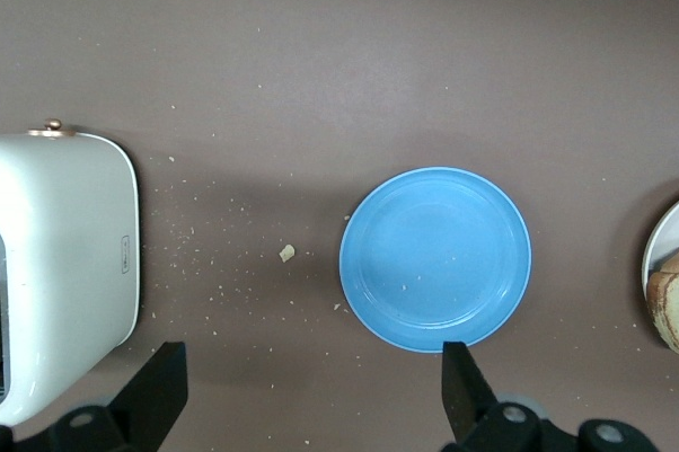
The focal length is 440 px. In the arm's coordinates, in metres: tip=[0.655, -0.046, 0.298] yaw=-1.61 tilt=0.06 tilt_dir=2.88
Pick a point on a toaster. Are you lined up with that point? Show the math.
Toaster: at (46, 262)
Where the gripper would land: (337, 203)
Offset right in the image: about -0.211 m
Offset up in the image: about -0.012 m
Image right, in the arm's axes = (cos(yaw), sin(yaw)) = (cos(-1.61), sin(-1.61)) = (-0.039, -0.999)
Image up, in the arm's axes = (-sin(yaw), cos(yaw)) = (0.999, -0.039)
Move = offset right * image right + offset up * image up = -0.211 * (-0.039, -0.999) + (-0.012) * (0.999, -0.039) = (-0.004, 0.211) m
Target = tip + move = (0.655, -0.046) + (-0.004, 0.211) = (0.651, 0.165) m
Distance to move = sqrt((-0.004)^2 + 0.211^2) = 0.211 m
Lined up (within 0.02 m)? 0.211 >= 0.02, so no
